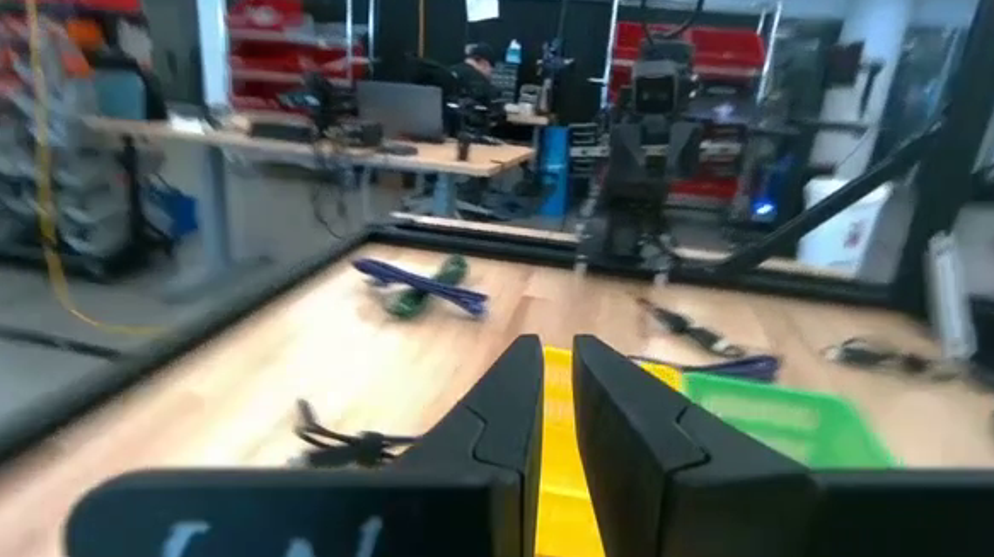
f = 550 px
Teleop check: in the wrist view, should I jog up or down to line up with the yellow basket at pixel 566,540, and how far?

down 18.0 cm

How far is the green basket at pixel 809,424 from where the fingertips are?

34.6 cm

What is the depth gap between the gripper fingertips and the yellow basket at pixel 566,540, along the approach direction only?

12.8 cm

Is the yellow basket at pixel 566,540 to your left, gripper-wise?

no

